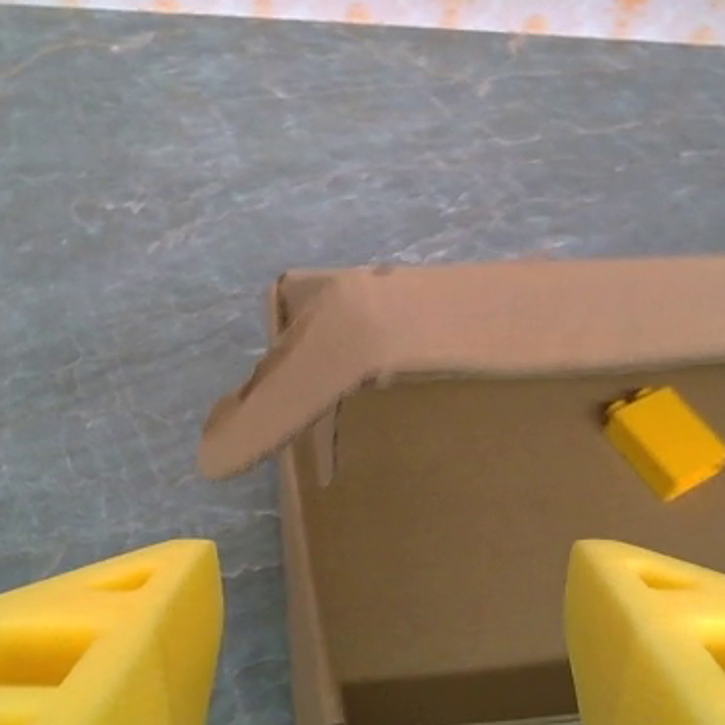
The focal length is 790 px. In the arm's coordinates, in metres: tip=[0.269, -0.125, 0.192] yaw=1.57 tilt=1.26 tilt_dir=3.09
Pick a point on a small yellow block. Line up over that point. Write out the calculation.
Small yellow block: at (668, 441)
Spot straight below the gripper: below the image
Error right in the image ~ 0.136 m
Error up in the image ~ 0.142 m
Image right, in the arm's axes = (cos(yaw), sin(yaw)) = (cos(1.57), sin(1.57)) = (0.001, 1.000)
Image up, in the arm's axes = (-sin(yaw), cos(yaw)) = (-1.000, 0.001)
Move = error right * image right + error up * image up = 0.136 * (0.001, 1.000) + 0.142 * (-1.000, 0.001) = (-0.142, 0.136) m
New position = tip + move = (0.269, -0.125) + (-0.142, 0.136) = (0.127, 0.011) m
Length of the move = sqrt((-0.142)**2 + 0.136**2) = 0.197 m
Lined up before moving (within 0.02 m)? 0.197 >= 0.02, so no
